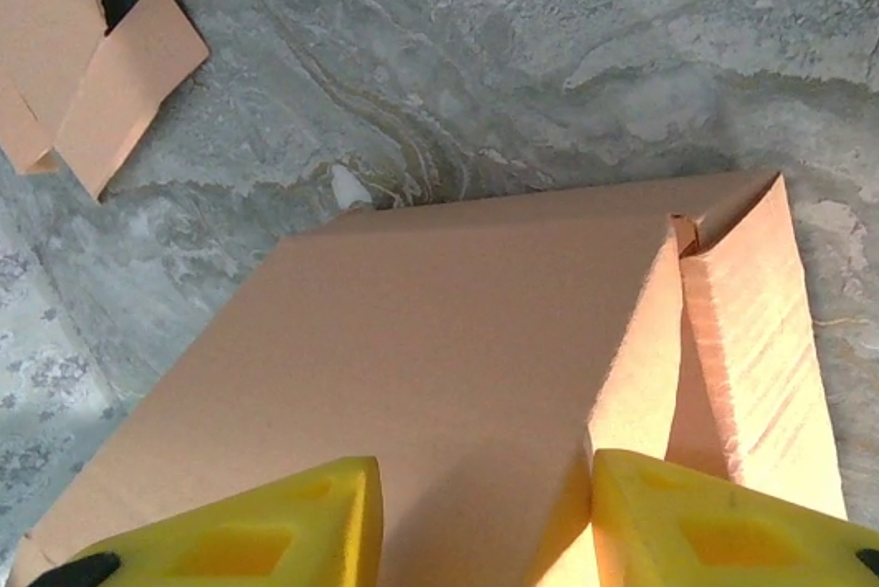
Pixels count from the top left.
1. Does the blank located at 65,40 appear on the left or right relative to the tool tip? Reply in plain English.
For alignment with the blank located at 65,40, the direction of travel is left.
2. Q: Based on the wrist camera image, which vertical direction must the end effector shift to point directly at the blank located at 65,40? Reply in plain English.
Judging by the wrist camera, the tool tip reaches alignment with the blank located at 65,40 by moving up.
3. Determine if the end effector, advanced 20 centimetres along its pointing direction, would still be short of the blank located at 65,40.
Yes.
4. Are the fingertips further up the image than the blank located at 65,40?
No.
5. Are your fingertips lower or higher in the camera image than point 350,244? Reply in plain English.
In the camera image, the fingertips appear lower than point 350,244.
